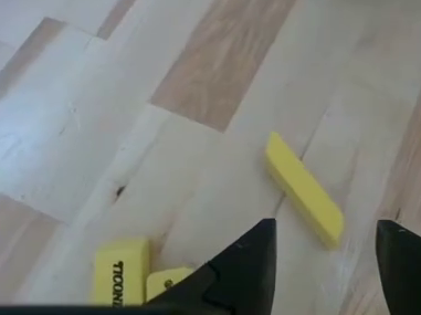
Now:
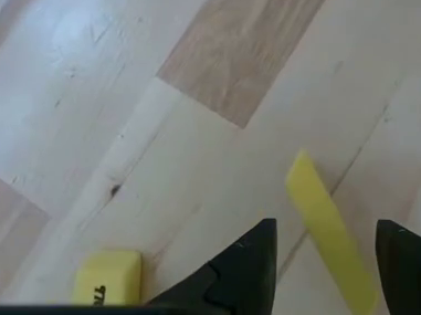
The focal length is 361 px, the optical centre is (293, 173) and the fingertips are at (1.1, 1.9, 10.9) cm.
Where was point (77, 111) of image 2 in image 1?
[81, 135]
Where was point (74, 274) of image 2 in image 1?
[90, 262]
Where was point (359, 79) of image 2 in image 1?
[304, 91]
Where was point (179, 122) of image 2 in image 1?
[171, 133]
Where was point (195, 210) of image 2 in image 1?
[190, 196]
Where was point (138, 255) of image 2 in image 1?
[147, 239]
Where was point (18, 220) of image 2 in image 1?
[28, 228]
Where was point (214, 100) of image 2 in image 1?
[198, 115]
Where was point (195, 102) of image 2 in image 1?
[182, 117]
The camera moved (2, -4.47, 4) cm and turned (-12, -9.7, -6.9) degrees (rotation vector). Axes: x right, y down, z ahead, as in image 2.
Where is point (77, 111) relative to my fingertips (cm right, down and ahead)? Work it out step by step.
Same point in image 1: (81, 135)
Lens distortion: small
With the camera's turn undone = (81, 135) rotated by (12, 9.7, 6.9) degrees = (158, 41)
Disparity in x = 158 - 77 = 81 px
Pixels from centre = 158 - 293 = -135 px
Depth = (focal length * move right - pixels from centre * move ahead) / disparity = (361 * 2 - (-135) * 4) / 81 = (722 - (-540)) / 81 = 1262 / 81 = 15.6 cm
Right of the camera = (x - centre x) * depth / focal length = (77 - 293) * 15.6 / 361 = -9.3 cm
Down from the camera = (y - centre y) * depth / focal length = (111 - 173) * 15.6 / 361 = -2.7 cm
Offset = (right, down, depth) - fingertips = (-9.3, -2.7, 15.6) - (1.1, 1.9, 10.9) = (-10.4, -4.6, 4.7) cm
If I closed now, would that point be between the fingertips? no
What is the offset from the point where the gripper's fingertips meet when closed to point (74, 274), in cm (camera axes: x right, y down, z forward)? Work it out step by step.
Same point in image 1: (90, 262)
Lens distortion: small
With the camera's turn undone = (90, 262) rotated by (12, 9.7, 6.9) degrees = (164, 162)
Disparity in y = 162 - 274 = -112 px
Pixels from centre = 162 - 173 = -11 px
Depth = (focal length * move down - pixels from centre * move ahead) / disparity = (361 * (-4.47) - (-11) * 4) / (-112) = (-1613.67 - (-44)) / (-112) = -1569.67 / (-112) = 14.0 cm
Right of the camera = (x - centre x) * depth / focal length = (74 - 293) * 14.0 / 361 = -8.5 cm
Down from the camera = (y - centre y) * depth / focal length = (274 - 173) * 14.0 / 361 = 3.9 cm
Offset = (right, down, depth) - fingertips = (-8.5, 3.9, 14.0) - (1.1, 1.9, 10.9) = (-9.6, 2.0, 3.1) cm
If I closed now, would that point be between the fingertips? no
